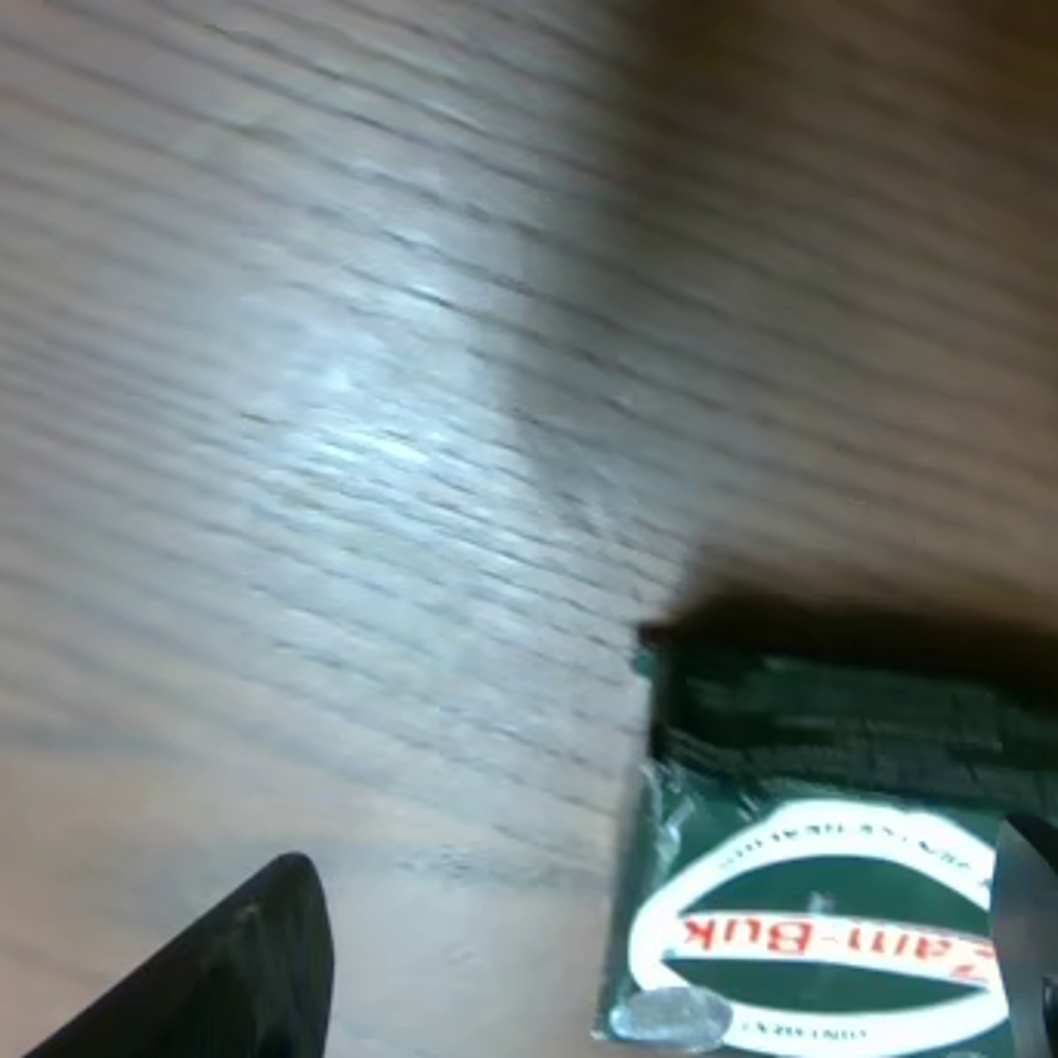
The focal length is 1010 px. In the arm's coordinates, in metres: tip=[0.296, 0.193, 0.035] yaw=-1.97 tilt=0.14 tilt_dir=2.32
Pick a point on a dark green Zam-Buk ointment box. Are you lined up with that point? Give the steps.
Dark green Zam-Buk ointment box: at (839, 771)
Where the gripper would land: (649, 628)
Gap right in the image: about 0.024 m
Gap up in the image: about -0.006 m
Image right, in the arm's axes = (cos(yaw), sin(yaw)) = (cos(-1.97), sin(-1.97)) = (-0.389, -0.921)
Image up, in the arm's axes = (-sin(yaw), cos(yaw)) = (0.921, -0.389)
Move = gap right * image right + gap up * image up = 0.024 * (-0.389, -0.921) + (-0.006) * (0.921, -0.389) = (-0.015, -0.020) m
Goal = tip + move = (0.296, 0.193) + (-0.015, -0.020) = (0.281, 0.173) m
Length of the move = sqrt((-0.015)^2 + (-0.020)^2) = 0.025 m
Lined up (within 0.02 m)? 0.025 >= 0.02, so no
